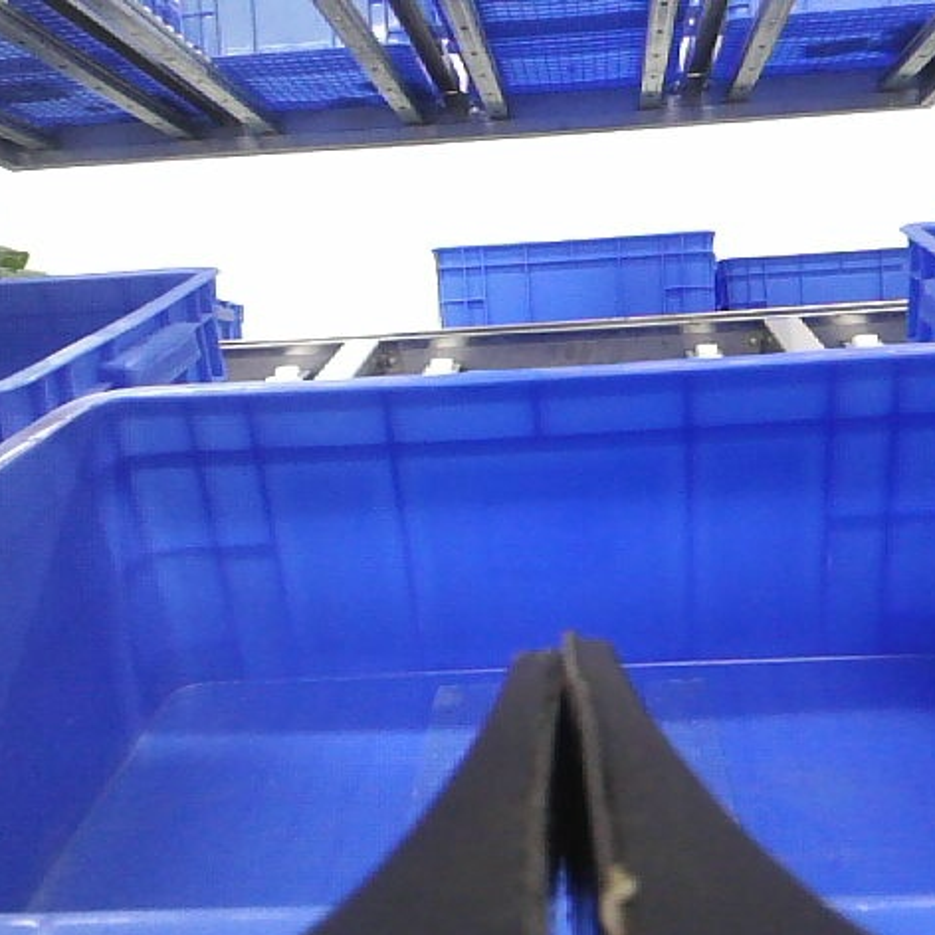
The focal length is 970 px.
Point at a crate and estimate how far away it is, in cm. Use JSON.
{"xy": [640, 276], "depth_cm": 150.7}
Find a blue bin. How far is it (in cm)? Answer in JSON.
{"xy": [222, 615], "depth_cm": 49.4}
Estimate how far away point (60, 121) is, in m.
2.077
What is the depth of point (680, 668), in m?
0.492
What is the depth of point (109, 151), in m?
2.118
